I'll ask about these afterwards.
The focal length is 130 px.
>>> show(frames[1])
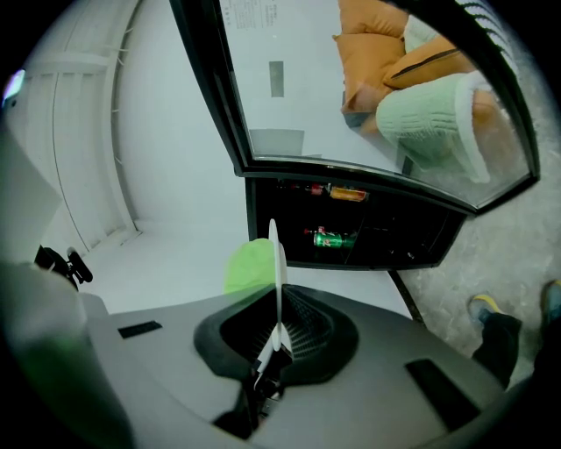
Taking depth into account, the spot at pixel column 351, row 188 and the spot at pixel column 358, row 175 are 8.6 cm apart.
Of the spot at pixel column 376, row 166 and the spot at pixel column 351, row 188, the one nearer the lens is the spot at pixel column 376, row 166.
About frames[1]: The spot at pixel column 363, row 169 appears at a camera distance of 28.6 cm.
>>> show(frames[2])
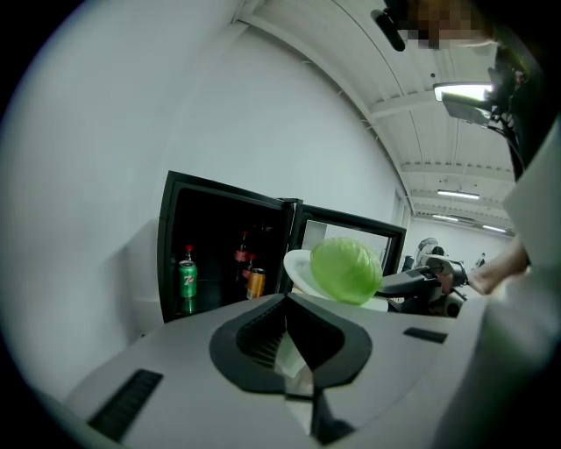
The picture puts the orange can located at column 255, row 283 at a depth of 45.9 cm.
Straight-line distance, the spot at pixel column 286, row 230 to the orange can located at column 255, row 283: 22.7 cm.
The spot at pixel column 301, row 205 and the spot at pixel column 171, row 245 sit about 39.2 cm from each other.
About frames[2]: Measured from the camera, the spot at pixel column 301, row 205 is 42.6 cm away.
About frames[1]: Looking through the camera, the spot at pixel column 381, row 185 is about 28.1 cm away.
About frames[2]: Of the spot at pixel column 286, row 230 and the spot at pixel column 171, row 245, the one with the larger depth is the spot at pixel column 286, row 230.
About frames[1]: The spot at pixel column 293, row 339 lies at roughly 8.8 cm from the camera.
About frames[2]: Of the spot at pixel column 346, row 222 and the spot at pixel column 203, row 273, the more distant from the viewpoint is the spot at pixel column 203, row 273.
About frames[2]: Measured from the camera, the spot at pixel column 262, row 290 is 47.4 cm away.
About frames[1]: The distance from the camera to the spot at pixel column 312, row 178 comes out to 30.8 cm.
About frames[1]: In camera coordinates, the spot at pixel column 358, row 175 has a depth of 29.4 cm.
